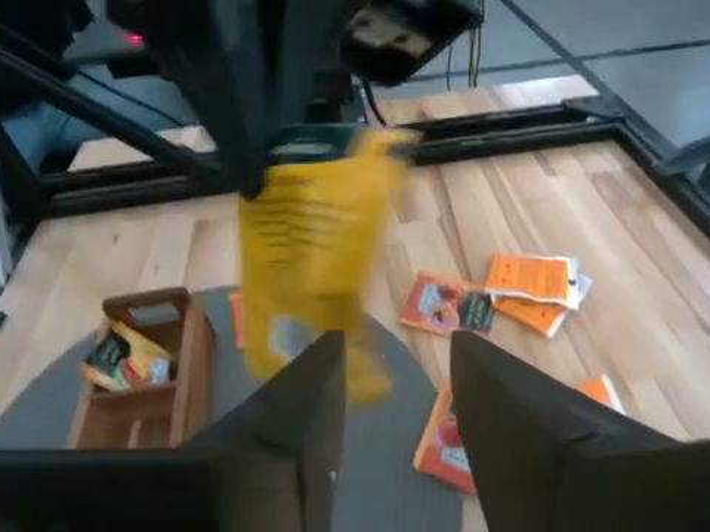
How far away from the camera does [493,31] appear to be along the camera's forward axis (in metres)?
3.076

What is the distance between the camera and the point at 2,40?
1.543ft

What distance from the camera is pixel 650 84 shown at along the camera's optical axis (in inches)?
96.50

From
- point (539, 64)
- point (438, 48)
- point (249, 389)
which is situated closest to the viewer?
point (438, 48)

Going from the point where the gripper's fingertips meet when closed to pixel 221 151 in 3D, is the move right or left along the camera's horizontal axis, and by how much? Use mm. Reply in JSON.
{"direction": "left", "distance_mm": 49}

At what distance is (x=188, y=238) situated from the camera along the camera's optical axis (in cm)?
53.7

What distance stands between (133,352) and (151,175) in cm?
30.1

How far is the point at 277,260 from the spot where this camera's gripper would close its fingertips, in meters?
0.044

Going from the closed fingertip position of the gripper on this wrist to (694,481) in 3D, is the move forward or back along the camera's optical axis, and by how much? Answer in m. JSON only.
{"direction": "back", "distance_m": 0.068}

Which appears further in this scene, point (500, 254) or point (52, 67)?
point (52, 67)

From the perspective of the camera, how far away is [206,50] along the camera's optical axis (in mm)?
133

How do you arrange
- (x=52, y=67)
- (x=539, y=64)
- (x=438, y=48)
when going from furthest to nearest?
(x=539, y=64), (x=52, y=67), (x=438, y=48)

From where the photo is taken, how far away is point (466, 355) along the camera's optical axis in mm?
93

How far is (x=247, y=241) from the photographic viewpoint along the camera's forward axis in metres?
0.138

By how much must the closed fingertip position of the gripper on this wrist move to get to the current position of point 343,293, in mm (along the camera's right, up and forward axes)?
(-14, 12, 13)

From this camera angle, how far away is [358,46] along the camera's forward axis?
0.204 meters

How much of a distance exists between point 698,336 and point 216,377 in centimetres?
40.4

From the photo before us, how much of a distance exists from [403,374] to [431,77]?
7.834 ft

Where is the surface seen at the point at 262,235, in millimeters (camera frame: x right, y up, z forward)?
(-26, 8, 134)

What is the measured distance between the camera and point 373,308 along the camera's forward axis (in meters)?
0.444

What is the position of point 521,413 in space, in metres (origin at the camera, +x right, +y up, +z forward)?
(0.025, -0.022, 0.071)

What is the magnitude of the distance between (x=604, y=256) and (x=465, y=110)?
31.8 cm

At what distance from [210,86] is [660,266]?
458 millimetres

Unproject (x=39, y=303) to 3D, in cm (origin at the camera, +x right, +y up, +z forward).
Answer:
(-32.2, -3.8, 48.4)

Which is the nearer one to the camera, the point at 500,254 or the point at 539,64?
the point at 500,254

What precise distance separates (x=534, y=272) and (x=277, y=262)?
0.363m
